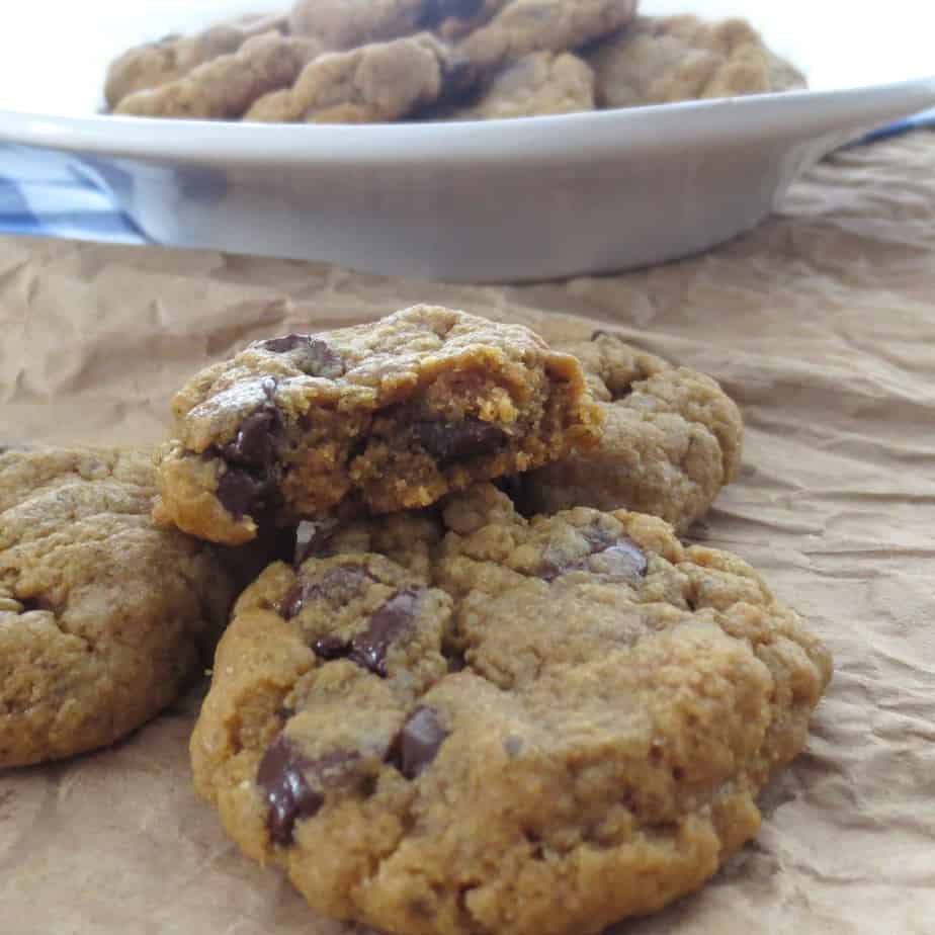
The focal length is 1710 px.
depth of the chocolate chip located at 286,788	202 millimetres
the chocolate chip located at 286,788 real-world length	13 millimetres
